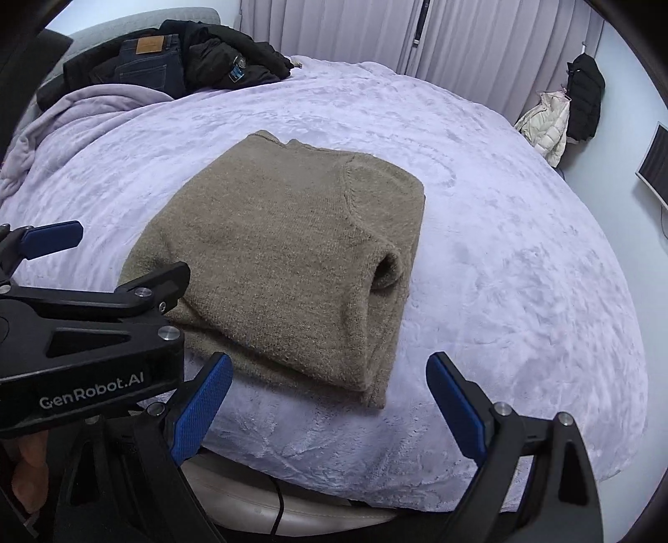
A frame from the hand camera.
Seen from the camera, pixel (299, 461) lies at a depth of 6 inches.
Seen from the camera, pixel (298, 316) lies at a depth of 5 inches.
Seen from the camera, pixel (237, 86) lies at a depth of 22 inches.
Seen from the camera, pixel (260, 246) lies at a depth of 6 inches.
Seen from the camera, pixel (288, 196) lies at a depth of 8 inches.
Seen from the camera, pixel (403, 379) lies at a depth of 6 inches.
